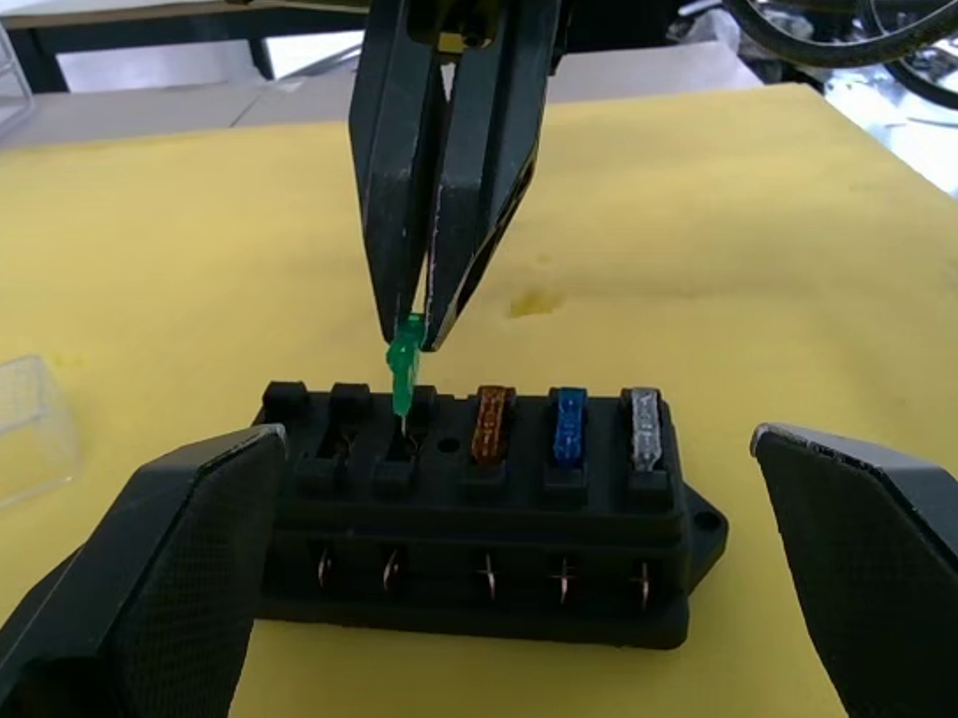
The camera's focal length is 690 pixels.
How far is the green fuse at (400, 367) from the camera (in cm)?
13.2
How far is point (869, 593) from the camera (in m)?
0.07
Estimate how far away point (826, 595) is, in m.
0.08
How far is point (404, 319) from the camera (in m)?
0.12
